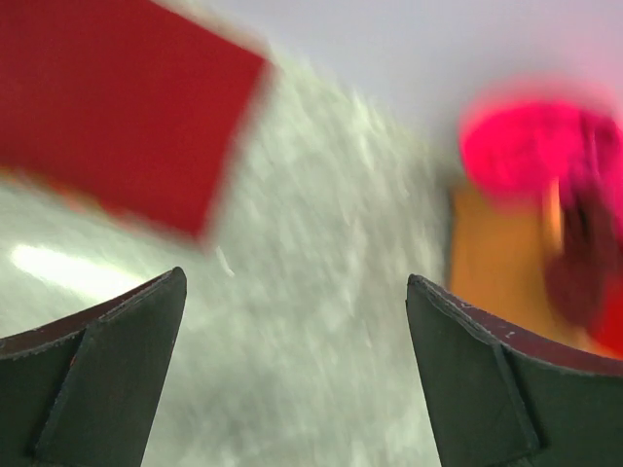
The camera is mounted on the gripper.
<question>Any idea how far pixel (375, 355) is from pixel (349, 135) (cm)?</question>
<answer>27 cm.</answer>
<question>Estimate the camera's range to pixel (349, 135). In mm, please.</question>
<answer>486 mm.</answer>
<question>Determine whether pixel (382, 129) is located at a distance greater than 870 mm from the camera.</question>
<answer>Nope.</answer>
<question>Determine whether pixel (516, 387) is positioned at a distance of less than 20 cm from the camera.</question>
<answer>Yep.</answer>
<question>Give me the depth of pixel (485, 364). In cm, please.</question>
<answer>8 cm.</answer>
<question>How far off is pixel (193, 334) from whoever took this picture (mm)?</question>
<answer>359 mm.</answer>
